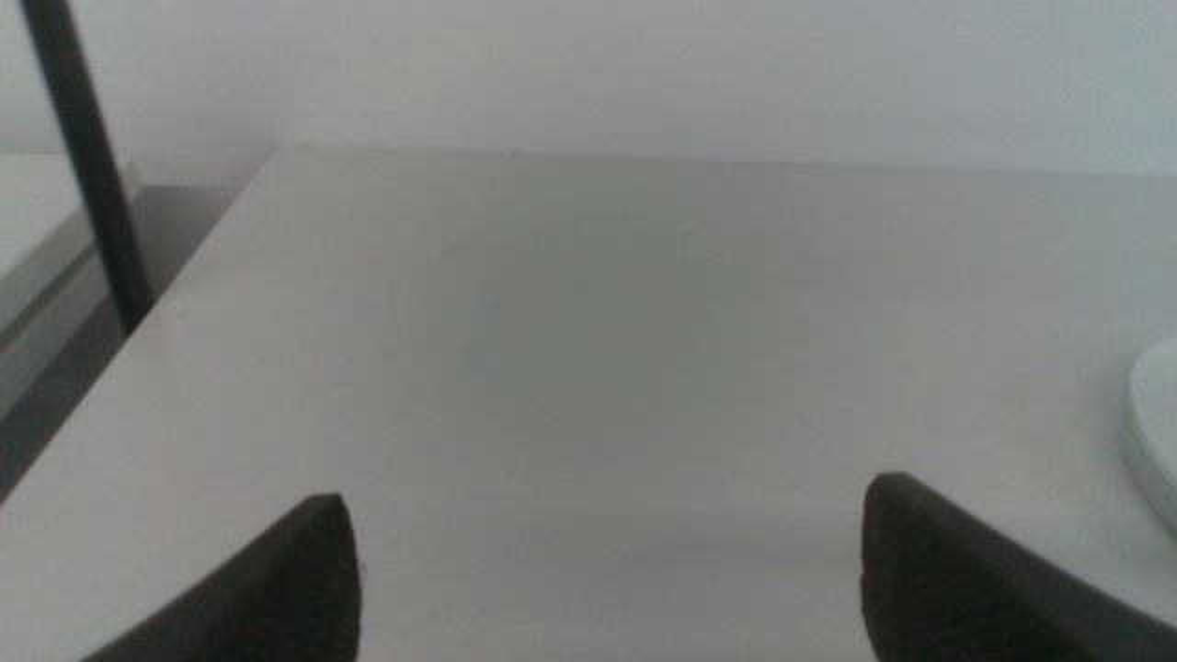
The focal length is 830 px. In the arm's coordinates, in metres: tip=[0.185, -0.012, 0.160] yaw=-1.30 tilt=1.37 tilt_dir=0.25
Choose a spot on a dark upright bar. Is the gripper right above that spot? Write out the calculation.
Dark upright bar: at (91, 168)
Going straight down, the gripper lands: below the picture
Offset right in the picture ~ -0.230 m
Offset up in the picture ~ 0.293 m
Picture right, in the arm's axes = (cos(yaw), sin(yaw)) = (cos(-1.30), sin(-1.30)) = (0.267, -0.964)
Picture up, in the arm's axes = (-sin(yaw), cos(yaw)) = (0.964, 0.267)
Move = offset right * picture right + offset up * picture up = -0.230 * (0.267, -0.964) + 0.293 * (0.964, 0.267) = (0.221, 0.300) m
Goal = tip + move = (0.185, -0.012) + (0.221, 0.300) = (0.406, 0.288) m
Distance to move = sqrt(0.221**2 + 0.300**2) = 0.373 m
Lined up (within 0.02 m)? 0.373 >= 0.02, so no
